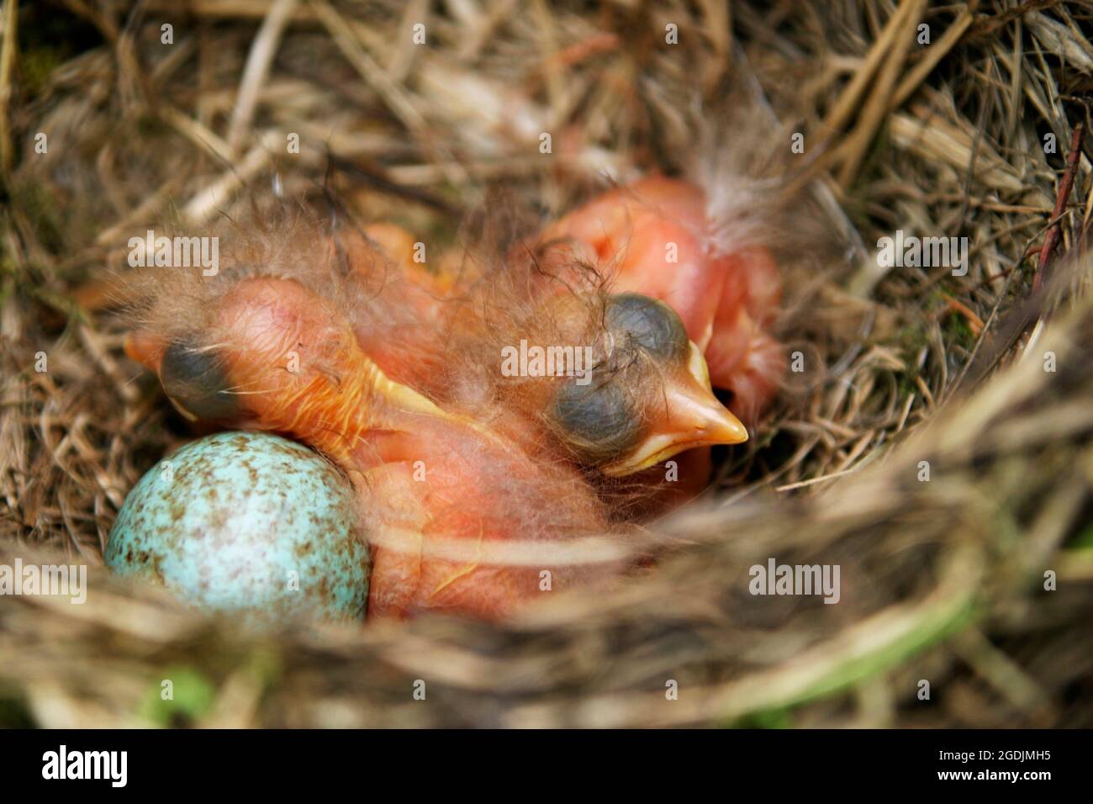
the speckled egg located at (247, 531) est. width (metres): 0.023
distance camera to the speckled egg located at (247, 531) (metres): 0.114
